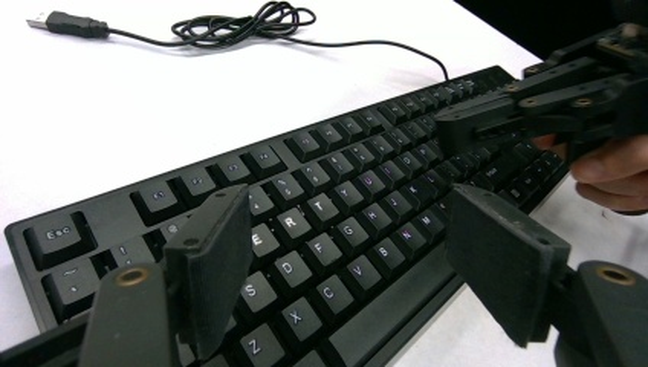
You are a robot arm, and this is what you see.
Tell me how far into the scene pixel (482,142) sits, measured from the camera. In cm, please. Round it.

It's roughly 18 centimetres from the lens.

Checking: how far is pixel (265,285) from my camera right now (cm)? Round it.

About 13 centimetres from the camera.

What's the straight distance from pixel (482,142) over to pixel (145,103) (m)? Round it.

Just about 0.20 metres.

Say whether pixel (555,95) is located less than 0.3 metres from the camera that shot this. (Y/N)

Y

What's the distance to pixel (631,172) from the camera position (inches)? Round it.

Estimated at 7 inches.

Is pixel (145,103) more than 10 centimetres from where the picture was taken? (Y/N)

Y

